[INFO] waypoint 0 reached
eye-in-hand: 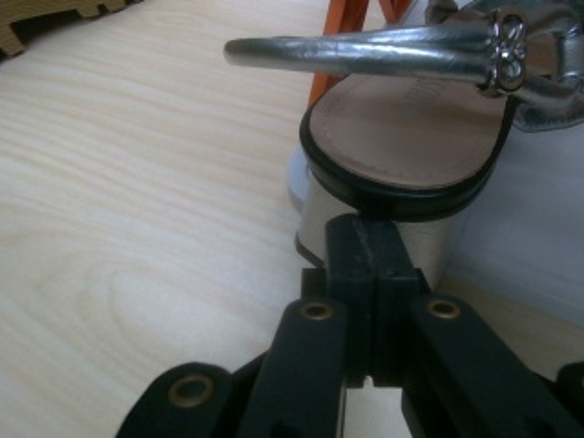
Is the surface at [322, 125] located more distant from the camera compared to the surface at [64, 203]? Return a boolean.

False

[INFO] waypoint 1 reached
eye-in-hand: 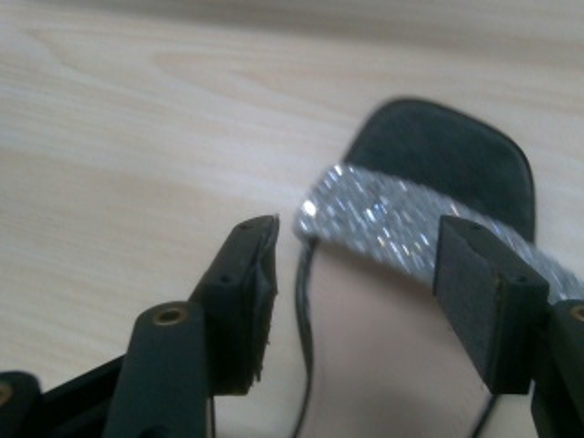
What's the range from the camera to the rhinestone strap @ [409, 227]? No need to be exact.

About 12 centimeters

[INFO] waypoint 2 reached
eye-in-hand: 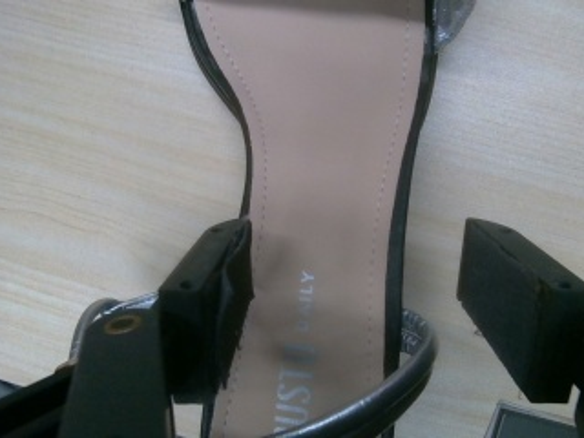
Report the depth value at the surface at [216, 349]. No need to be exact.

About 8 centimeters

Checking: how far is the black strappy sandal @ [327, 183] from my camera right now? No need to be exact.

About 12 centimeters

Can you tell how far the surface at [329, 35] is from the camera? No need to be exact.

About 13 centimeters

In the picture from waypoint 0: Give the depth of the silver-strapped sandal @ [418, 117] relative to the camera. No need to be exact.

About 11 centimeters

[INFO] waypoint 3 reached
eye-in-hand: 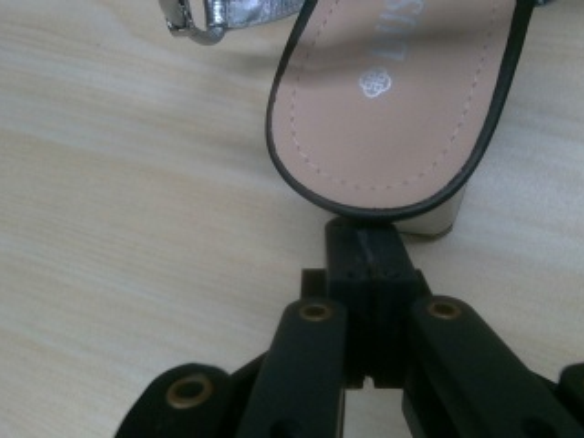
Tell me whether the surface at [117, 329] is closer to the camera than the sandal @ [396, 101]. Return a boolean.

False

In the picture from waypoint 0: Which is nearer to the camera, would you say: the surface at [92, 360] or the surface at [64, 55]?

The surface at [92, 360]

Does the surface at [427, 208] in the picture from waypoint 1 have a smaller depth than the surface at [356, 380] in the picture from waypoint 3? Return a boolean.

False

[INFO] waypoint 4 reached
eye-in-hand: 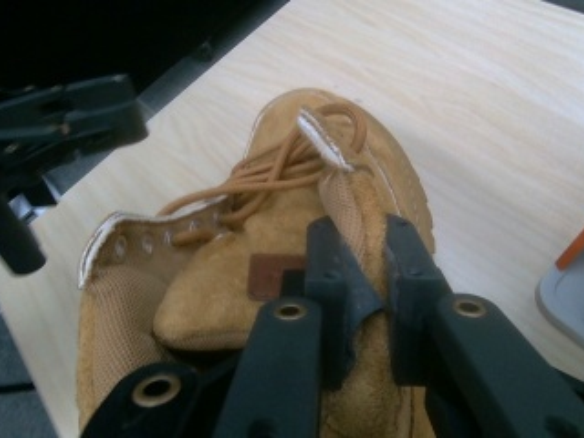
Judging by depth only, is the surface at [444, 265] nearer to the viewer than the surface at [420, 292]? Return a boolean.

False

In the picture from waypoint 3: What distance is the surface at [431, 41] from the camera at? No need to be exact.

About 11 centimeters

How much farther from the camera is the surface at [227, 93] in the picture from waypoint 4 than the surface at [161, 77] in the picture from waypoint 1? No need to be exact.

25 centimeters

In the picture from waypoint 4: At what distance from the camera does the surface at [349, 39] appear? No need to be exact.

About 44 centimeters

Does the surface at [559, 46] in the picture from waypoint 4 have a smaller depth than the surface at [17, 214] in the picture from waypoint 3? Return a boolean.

False

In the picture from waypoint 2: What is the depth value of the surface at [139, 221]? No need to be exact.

About 16 centimeters

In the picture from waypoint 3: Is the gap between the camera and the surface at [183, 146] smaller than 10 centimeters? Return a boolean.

False

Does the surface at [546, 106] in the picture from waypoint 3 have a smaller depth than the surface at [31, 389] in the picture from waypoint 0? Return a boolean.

True

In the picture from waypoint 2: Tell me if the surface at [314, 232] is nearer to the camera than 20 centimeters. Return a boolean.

True

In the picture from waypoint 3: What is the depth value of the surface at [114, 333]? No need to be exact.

About 17 centimeters

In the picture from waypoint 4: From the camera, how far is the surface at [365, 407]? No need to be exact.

About 7 centimeters

